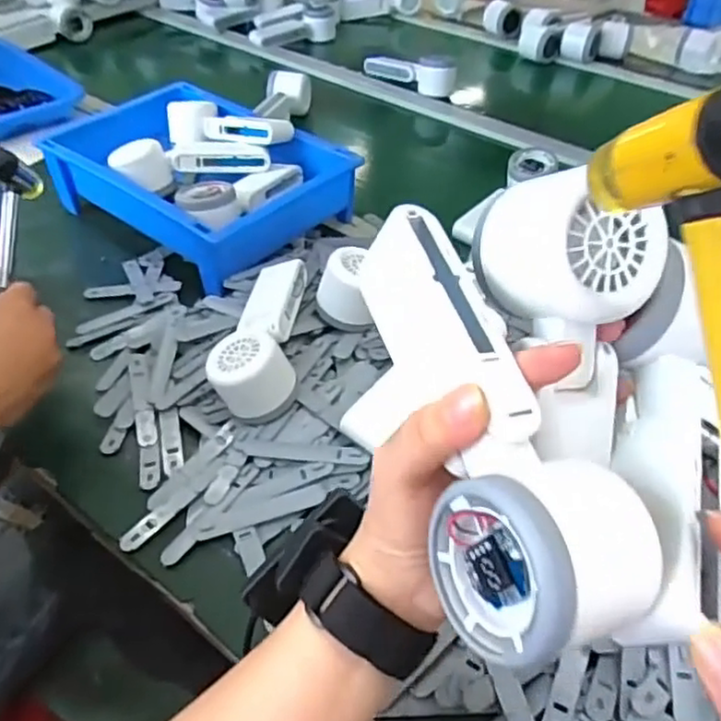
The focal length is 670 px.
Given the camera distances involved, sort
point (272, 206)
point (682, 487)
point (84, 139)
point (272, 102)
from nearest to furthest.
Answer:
point (682, 487) → point (272, 206) → point (84, 139) → point (272, 102)

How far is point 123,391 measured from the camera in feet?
1.848

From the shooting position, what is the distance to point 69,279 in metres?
0.716

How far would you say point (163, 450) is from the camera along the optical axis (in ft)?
1.732

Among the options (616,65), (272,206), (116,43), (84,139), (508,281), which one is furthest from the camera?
(116,43)

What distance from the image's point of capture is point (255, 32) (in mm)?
1275

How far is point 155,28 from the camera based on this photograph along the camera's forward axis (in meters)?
1.417

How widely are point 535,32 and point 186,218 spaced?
2.920 ft

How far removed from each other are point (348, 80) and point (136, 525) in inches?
36.73

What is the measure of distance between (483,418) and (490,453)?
0.022 metres

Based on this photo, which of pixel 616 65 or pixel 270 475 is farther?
pixel 616 65

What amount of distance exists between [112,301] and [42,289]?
8.7cm

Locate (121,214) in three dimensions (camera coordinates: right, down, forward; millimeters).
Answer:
(-266, -162, 745)

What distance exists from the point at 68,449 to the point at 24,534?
0.121m

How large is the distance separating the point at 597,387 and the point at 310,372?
0.322 m

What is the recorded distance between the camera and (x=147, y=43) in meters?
1.425

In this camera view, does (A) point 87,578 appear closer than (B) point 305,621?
No

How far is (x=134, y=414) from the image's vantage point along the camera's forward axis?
55.1 centimetres

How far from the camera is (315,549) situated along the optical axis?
0.306 m

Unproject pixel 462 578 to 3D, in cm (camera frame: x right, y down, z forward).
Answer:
(3.4, 7.3, 22.5)

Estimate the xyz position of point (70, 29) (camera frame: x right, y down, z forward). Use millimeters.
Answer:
(-535, -610, 1236)

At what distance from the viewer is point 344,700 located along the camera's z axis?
0.274 metres
